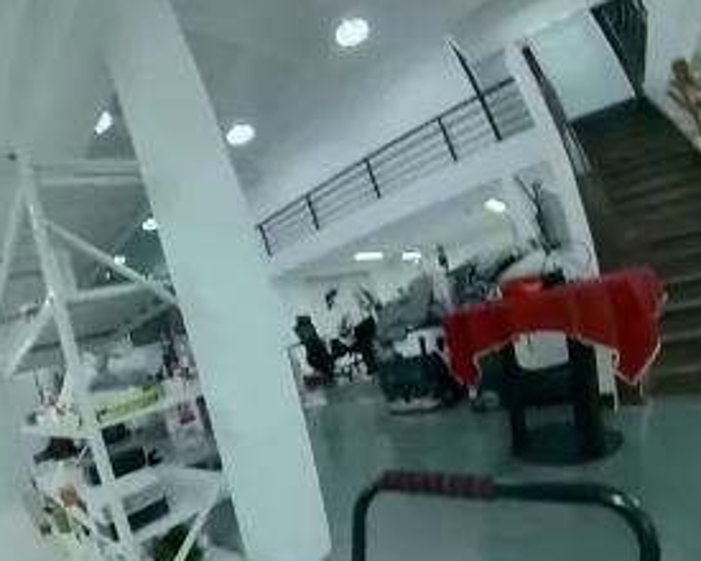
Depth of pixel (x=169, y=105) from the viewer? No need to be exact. 1.3 metres
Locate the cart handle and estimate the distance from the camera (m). (x=503, y=490), 0.5 metres
